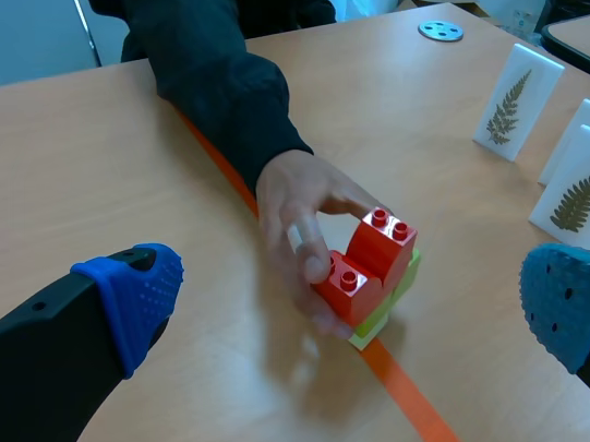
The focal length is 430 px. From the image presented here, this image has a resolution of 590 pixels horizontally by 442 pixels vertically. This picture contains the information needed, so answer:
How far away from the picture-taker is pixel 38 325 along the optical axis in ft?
0.23

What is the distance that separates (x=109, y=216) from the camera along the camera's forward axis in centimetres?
39.3

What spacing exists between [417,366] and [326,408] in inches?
2.93

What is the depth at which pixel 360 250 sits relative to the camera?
254 millimetres

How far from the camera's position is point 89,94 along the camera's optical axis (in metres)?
0.53

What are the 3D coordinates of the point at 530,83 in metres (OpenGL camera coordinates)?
(0.241, 0.141, -0.431)

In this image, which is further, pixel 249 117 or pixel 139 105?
pixel 139 105

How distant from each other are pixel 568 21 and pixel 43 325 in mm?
946

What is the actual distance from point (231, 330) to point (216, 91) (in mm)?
206

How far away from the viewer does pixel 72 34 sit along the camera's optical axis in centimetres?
95.9

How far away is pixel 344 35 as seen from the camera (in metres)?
0.68

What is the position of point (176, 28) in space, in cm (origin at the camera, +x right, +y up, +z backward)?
(-11.1, 17.9, -41.5)

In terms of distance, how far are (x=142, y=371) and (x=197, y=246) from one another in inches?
4.57

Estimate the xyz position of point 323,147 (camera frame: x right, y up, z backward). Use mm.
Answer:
(32, 80, -479)

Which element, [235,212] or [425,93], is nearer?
[235,212]

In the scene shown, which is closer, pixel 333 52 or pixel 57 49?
pixel 333 52

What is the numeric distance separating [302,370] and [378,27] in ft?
1.98

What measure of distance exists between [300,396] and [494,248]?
0.749 ft

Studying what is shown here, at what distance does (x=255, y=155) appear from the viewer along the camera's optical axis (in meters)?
0.35

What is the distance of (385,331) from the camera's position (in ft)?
1.06

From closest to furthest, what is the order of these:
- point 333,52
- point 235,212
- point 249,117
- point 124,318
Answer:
point 124,318 → point 249,117 → point 235,212 → point 333,52

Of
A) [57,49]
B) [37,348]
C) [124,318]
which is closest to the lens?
[37,348]

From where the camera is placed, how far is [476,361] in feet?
1.01
